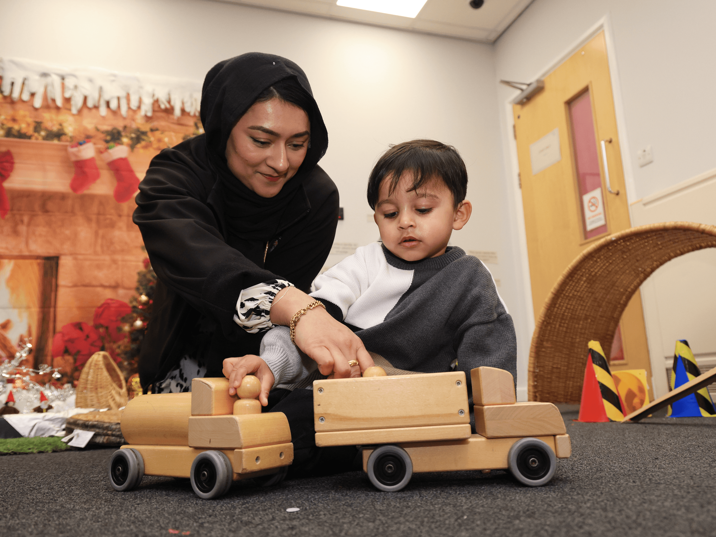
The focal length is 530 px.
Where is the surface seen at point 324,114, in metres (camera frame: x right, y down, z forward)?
(-0.23, -1.07, 3.67)

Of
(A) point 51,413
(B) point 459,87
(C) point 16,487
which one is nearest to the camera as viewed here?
(C) point 16,487

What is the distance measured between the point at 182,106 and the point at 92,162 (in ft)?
2.15

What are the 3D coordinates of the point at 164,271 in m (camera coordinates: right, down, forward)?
(-0.35, 0.01, 0.96)

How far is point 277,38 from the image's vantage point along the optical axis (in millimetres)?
3660

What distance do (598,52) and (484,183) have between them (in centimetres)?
114

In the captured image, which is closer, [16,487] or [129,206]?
[16,487]

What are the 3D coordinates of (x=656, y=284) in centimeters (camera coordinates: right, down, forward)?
(145, 8, 261)

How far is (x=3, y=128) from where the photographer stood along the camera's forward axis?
298 cm

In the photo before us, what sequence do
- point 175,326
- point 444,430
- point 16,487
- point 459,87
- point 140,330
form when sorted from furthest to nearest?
point 459,87
point 140,330
point 175,326
point 16,487
point 444,430

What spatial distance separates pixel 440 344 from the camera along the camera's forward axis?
34.9 inches

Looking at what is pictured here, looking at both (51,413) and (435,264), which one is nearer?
(435,264)

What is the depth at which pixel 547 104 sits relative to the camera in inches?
140

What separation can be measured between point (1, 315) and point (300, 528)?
2932mm

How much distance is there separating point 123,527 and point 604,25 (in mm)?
3425

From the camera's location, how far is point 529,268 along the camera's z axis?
3787 millimetres

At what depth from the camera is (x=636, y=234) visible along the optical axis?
1848 mm

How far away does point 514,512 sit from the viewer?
53 centimetres

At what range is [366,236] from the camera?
3.56 meters

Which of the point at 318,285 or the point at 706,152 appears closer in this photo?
the point at 318,285

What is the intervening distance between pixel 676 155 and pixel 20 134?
3.50 meters

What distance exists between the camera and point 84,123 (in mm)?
3121

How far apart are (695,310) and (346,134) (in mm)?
2332
